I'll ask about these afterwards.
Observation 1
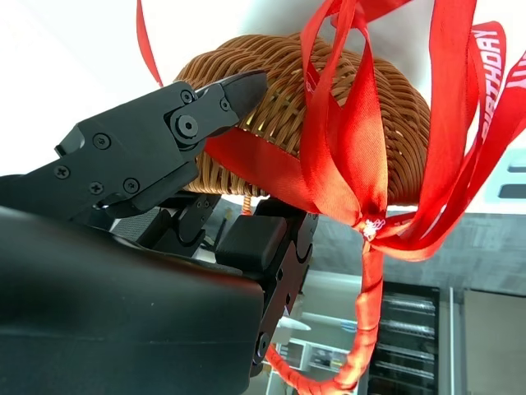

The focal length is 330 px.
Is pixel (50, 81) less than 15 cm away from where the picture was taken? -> No
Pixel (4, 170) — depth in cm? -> Roughly 61.7 cm.
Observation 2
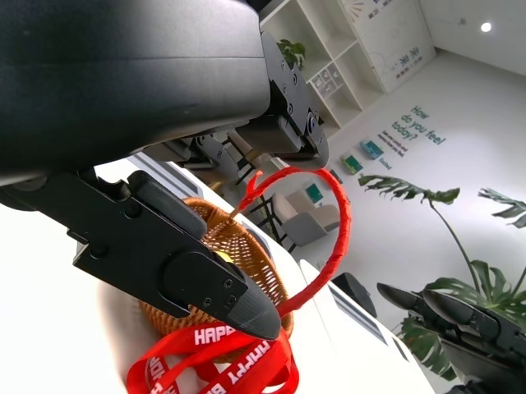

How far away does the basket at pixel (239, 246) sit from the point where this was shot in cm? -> That's 45.2 cm.
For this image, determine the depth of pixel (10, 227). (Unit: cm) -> It's 26.0 cm away.
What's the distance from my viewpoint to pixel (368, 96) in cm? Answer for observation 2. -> It's 422.6 cm away.
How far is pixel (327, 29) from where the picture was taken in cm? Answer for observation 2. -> The depth is 384.0 cm.
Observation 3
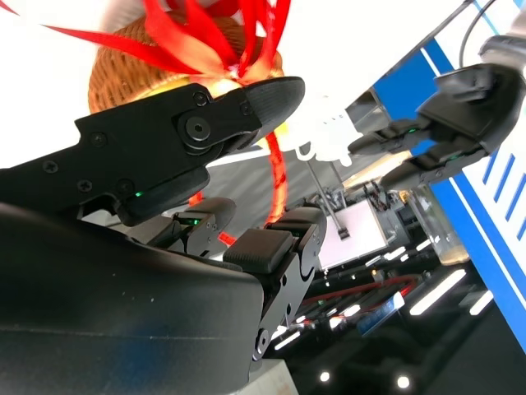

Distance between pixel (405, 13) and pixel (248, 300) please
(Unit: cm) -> Somewhere around 50.8 cm.
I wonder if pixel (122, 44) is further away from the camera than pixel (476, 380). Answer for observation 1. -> No
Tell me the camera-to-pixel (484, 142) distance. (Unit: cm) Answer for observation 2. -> It's 294.6 cm away.
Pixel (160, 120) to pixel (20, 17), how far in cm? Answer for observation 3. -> I get 23.7 cm.
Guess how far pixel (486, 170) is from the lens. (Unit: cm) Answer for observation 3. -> It's roughly 94.4 cm from the lens.
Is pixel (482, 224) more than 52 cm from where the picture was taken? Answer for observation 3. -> Yes
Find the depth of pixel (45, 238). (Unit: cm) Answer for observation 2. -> It's roughly 27.9 cm from the lens.
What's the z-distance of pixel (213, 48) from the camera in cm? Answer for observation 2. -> 7.7 cm, roughly.
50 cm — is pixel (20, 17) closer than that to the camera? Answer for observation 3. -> Yes
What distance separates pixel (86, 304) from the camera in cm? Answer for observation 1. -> The depth is 5.5 cm.
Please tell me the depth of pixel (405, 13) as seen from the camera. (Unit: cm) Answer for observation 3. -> 45.2 cm, roughly.
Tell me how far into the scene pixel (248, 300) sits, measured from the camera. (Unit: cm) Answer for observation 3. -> Around 8.7 cm.
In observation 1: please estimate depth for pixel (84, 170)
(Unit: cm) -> Its depth is about 7.0 cm.
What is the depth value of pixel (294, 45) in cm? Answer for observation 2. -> Approximately 399.0 cm.
